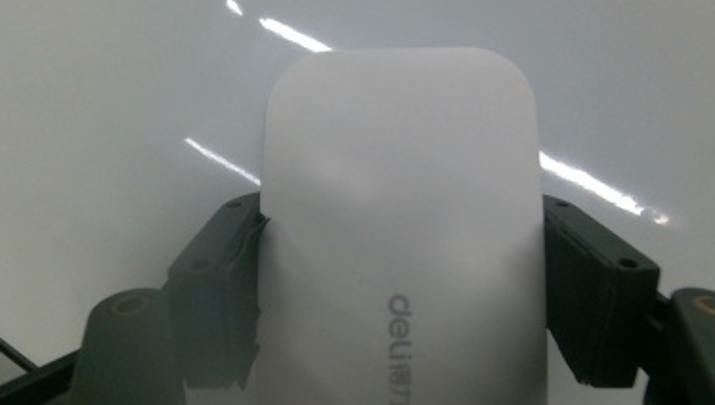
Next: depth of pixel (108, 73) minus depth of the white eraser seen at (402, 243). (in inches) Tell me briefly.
Around 1.8 inches, I think.
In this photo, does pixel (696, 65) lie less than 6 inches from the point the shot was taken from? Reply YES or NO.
YES
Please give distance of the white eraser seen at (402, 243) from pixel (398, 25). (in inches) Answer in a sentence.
I get 2.8 inches.
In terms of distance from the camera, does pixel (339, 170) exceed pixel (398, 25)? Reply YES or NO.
NO
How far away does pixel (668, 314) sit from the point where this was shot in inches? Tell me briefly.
Approximately 2.5 inches.
